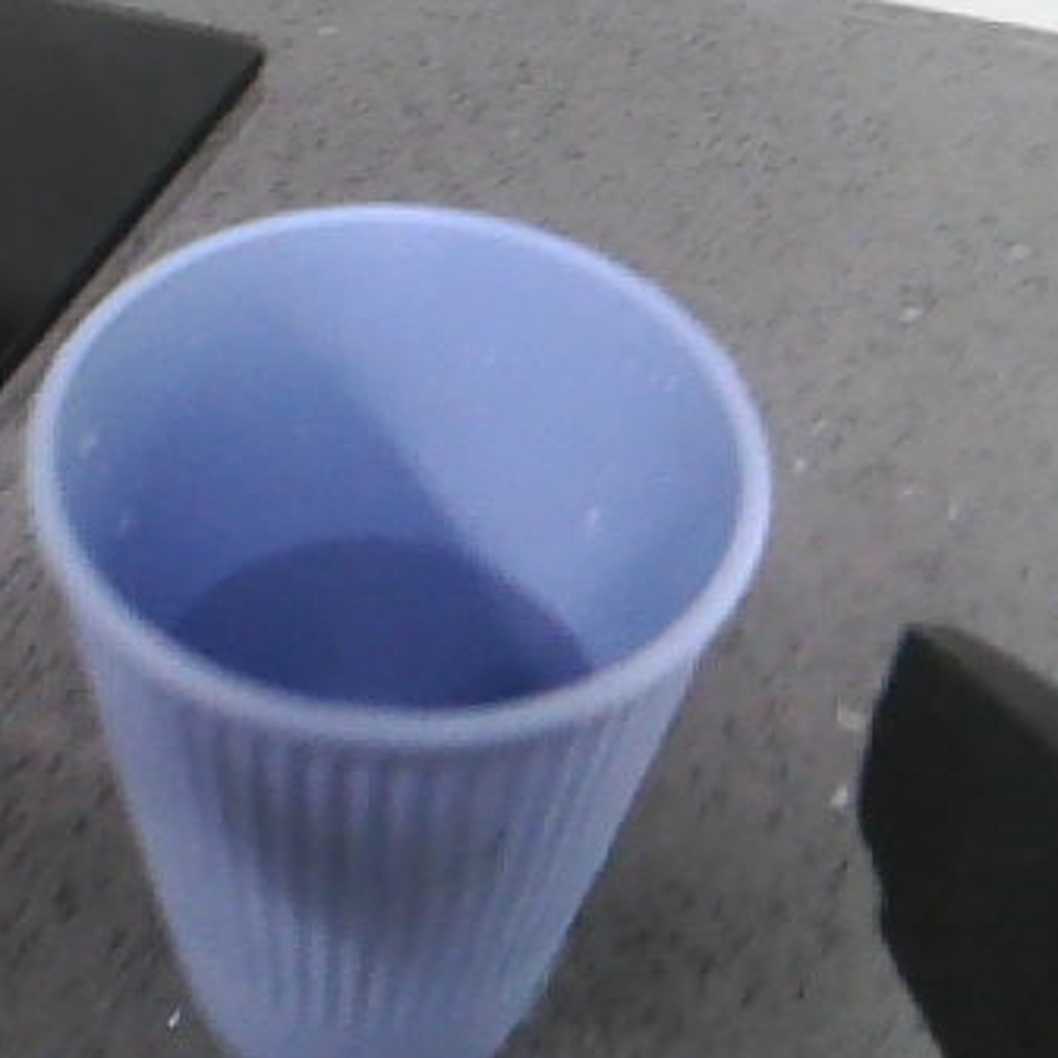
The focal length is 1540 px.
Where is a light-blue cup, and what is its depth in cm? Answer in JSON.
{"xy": [401, 480], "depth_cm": 22.5}
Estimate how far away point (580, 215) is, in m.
0.381
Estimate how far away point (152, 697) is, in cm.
15.6
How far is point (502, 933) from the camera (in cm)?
18.2
